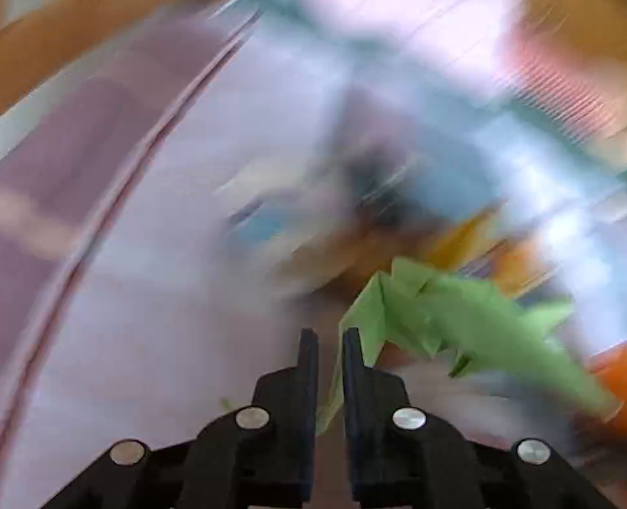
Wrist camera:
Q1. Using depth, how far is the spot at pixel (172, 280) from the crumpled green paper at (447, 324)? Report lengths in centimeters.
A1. 17.9 cm

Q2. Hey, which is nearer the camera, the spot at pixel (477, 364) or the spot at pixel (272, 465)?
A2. the spot at pixel (272, 465)

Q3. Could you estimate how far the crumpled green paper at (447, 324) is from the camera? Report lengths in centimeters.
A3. 17.4 cm

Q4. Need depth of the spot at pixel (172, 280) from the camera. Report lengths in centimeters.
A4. 26.2 cm

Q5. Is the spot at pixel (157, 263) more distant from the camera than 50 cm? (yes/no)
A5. no

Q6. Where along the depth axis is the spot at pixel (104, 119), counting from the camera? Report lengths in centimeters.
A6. 31.9 cm

